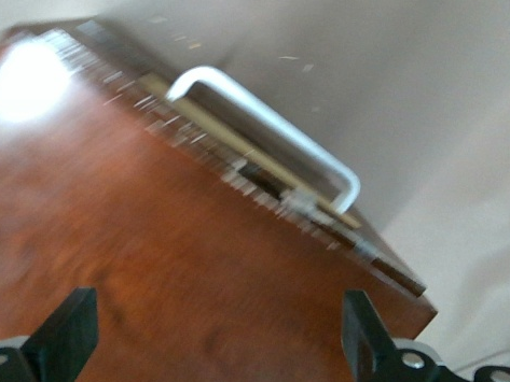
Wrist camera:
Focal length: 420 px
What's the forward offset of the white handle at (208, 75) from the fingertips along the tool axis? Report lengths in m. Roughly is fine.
It's 0.13 m.
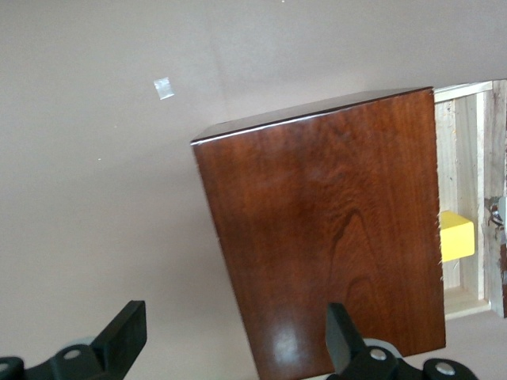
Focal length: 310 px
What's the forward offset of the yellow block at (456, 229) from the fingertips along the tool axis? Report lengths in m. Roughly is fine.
It's 0.24 m.
